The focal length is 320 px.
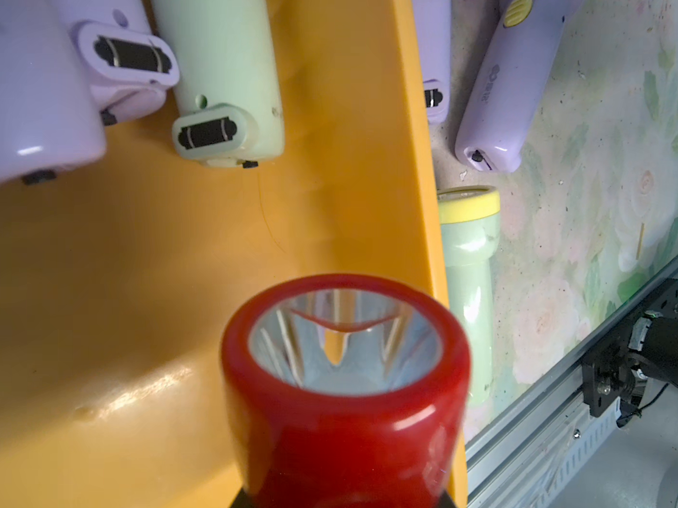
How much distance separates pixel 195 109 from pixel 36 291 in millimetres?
81

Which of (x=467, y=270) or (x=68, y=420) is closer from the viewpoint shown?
(x=68, y=420)

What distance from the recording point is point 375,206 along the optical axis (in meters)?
0.119

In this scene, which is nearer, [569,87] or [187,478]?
[187,478]

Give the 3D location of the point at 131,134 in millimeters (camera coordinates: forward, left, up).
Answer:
(122, 76, 41)

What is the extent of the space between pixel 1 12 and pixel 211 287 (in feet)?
0.315

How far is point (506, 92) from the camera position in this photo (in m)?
0.174

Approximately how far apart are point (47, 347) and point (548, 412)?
1.218 ft

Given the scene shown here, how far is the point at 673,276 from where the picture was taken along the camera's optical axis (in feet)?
1.333

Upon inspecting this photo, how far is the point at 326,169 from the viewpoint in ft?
0.440

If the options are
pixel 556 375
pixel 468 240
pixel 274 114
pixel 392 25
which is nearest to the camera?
pixel 392 25

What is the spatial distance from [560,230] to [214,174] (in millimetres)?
279

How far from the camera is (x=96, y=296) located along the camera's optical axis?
0.397 ft

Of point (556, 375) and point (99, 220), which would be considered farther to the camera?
point (556, 375)

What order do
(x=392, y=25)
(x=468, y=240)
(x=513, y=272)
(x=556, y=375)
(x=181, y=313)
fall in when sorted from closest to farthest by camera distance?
(x=392, y=25) → (x=181, y=313) → (x=468, y=240) → (x=513, y=272) → (x=556, y=375)

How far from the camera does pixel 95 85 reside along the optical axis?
3.51 inches

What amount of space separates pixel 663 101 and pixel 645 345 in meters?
0.239

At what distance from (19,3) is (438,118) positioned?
13.9cm

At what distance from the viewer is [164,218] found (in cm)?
13.0

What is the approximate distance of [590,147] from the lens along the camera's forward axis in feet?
0.930

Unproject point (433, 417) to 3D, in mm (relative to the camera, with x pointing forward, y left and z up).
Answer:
(60, -18, -29)

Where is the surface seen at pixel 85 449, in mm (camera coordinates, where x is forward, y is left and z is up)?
(124, 99, -72)

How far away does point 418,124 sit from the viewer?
10.0 centimetres
